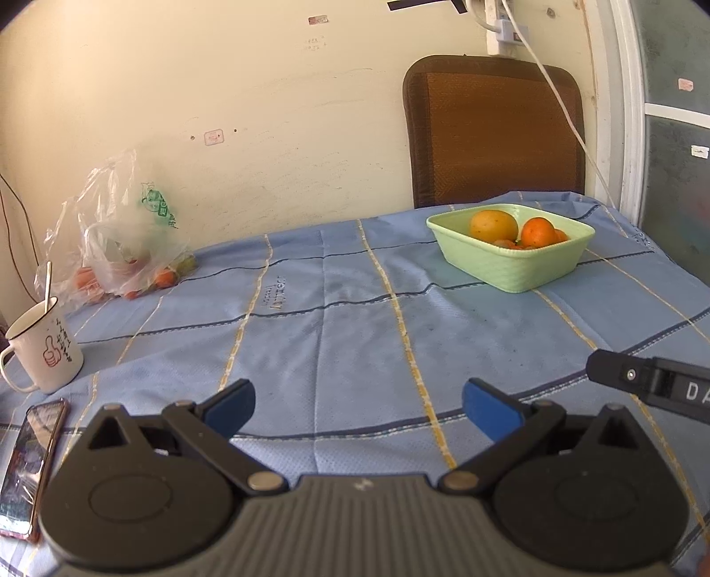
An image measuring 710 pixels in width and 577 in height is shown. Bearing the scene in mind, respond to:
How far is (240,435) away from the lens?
0.669ft

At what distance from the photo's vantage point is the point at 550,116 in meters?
0.476

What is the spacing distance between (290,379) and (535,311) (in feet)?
0.768

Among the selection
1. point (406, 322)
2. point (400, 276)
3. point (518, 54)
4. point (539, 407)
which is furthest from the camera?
point (518, 54)

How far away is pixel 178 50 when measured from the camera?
36.5 centimetres

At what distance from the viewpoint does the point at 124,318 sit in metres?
0.385

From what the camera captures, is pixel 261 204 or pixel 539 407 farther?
pixel 261 204

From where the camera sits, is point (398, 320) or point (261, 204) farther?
point (261, 204)

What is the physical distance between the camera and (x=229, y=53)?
38.9 cm

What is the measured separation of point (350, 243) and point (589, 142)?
0.559 meters

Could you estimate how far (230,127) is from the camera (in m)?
0.459

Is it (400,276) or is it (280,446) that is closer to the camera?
(280,446)

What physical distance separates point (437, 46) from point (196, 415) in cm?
60.1

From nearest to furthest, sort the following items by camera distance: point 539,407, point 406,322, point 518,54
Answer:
point 539,407
point 406,322
point 518,54

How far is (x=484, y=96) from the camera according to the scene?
0.449 meters

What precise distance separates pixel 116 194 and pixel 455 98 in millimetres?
591

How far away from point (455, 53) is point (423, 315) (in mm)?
464

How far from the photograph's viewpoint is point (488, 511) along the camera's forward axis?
1.96 inches

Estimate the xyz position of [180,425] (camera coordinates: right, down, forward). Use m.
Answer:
(-0.050, 0.033, 0.077)

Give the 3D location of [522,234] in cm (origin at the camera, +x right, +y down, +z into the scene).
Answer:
(17.5, -7.9, 32.7)

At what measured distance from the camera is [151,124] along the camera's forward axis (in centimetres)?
42.4

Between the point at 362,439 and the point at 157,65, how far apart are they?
63.5 centimetres

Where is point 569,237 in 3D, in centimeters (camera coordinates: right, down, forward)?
(26.9, -8.9, 36.6)
